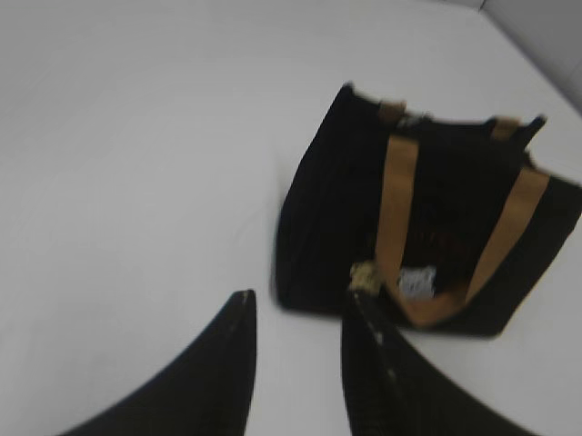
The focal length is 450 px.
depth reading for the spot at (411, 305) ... 28.5 cm
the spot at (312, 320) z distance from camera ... 29.0 cm
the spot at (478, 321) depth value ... 29.5 cm
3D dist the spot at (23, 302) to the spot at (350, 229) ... 19.7 cm
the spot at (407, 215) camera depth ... 25.3 cm
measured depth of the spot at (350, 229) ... 26.3 cm
